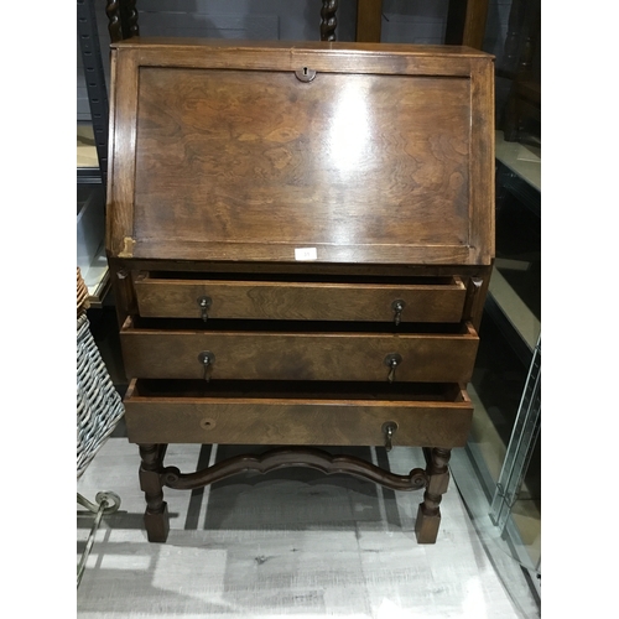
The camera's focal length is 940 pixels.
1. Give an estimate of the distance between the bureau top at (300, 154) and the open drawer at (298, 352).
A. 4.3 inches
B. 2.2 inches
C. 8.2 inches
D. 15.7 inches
D. 15.7 inches
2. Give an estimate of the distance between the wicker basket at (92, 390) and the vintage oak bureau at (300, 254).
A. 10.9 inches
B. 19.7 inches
B. 19.7 inches
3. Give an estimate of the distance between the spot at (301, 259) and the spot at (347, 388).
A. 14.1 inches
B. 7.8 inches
A. 14.1 inches
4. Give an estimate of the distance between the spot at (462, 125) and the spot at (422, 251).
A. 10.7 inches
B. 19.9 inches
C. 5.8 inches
A. 10.7 inches
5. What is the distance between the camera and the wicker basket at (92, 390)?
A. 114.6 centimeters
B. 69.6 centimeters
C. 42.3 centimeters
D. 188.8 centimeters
D. 188.8 centimeters
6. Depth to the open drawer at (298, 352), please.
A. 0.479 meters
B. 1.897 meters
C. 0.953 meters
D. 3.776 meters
B. 1.897 meters
